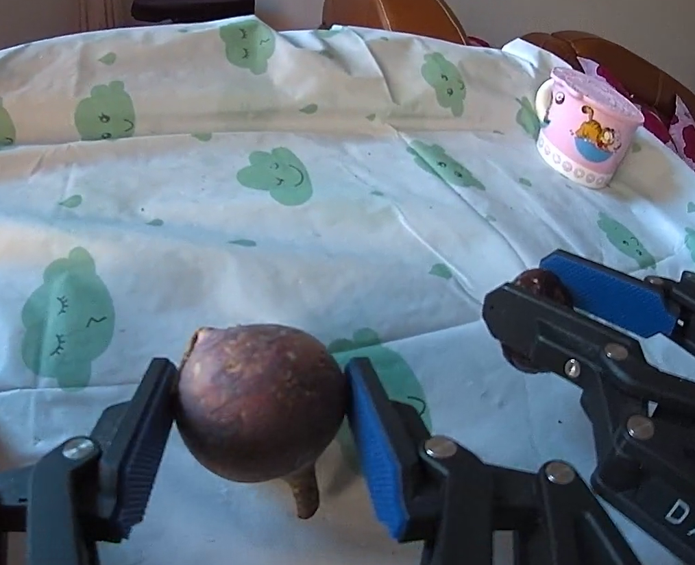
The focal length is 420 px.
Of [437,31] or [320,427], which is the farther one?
[437,31]

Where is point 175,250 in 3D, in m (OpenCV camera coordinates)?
(-0.078, -0.014, 0.180)

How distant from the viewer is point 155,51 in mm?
252

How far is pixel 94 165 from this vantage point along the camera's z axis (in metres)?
0.218

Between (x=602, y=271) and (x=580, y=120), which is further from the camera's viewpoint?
(x=580, y=120)

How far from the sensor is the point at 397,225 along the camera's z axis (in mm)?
231

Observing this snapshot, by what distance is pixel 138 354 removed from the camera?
0.144 m

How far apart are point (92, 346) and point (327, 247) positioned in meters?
0.121

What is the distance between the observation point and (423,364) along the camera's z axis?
0.563 feet

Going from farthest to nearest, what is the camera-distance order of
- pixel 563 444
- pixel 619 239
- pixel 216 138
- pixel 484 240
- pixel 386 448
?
1. pixel 619 239
2. pixel 216 138
3. pixel 484 240
4. pixel 563 444
5. pixel 386 448

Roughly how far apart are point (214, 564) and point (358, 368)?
0.245 feet

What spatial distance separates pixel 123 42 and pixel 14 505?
12.45 inches

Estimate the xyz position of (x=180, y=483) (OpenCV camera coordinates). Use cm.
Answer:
(-5.1, 6.6, 11.6)

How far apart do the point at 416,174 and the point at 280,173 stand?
93 mm

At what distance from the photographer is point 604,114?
0.951 ft

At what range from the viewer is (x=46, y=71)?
0.218 m

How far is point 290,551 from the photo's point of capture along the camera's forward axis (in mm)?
111
